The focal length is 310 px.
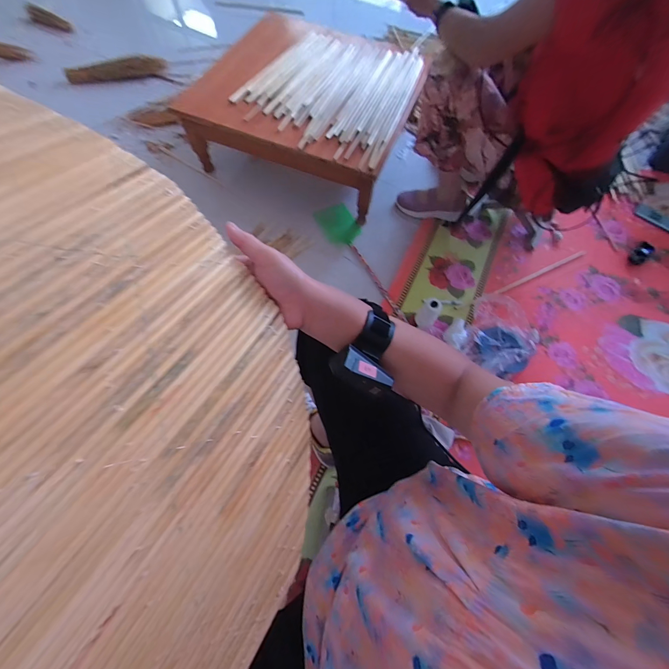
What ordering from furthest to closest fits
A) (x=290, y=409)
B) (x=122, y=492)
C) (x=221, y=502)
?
(x=290, y=409) → (x=221, y=502) → (x=122, y=492)

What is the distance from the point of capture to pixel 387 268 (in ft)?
3.668

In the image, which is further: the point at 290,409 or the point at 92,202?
the point at 290,409

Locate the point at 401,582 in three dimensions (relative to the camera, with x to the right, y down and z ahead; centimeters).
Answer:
(5.7, 20.7, 26.1)

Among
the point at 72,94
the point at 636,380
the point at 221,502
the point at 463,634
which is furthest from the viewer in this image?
the point at 72,94

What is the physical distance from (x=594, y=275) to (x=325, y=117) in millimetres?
968

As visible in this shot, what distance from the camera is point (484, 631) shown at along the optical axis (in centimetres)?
18.1

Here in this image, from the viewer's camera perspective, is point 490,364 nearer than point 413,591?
No

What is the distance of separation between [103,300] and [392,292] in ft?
2.668

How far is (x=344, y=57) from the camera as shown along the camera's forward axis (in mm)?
1045

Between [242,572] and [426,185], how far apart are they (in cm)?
120.8

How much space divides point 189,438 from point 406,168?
1210mm

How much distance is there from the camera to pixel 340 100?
94.9 centimetres

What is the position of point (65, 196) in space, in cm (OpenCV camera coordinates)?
(-20.2, -10.5, 23.9)

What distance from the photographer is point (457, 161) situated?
2.777 feet

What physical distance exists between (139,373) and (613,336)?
115.2 cm

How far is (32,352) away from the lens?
21.6 cm

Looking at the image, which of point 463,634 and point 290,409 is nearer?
point 463,634

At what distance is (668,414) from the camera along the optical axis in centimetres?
81.1

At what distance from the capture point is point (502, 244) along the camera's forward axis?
3.250ft

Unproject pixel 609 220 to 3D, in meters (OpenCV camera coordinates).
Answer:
(0.896, -0.371, 0.952)

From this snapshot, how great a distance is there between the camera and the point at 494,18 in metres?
0.614

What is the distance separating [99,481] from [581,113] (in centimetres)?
98.1
